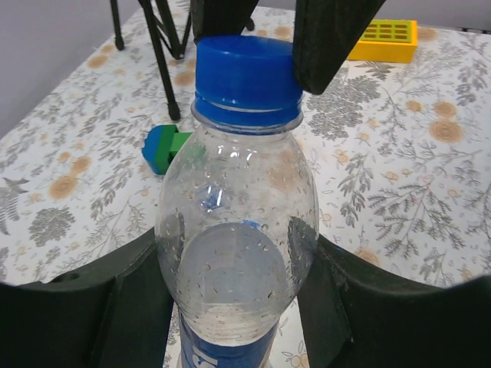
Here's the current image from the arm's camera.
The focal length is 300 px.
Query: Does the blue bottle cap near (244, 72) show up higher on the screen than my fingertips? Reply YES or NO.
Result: YES.
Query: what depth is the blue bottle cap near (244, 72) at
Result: 0.069 m.
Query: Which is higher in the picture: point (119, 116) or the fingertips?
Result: Point (119, 116).
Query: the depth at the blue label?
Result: 0.120 m.
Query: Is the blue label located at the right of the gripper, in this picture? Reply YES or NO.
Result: NO.
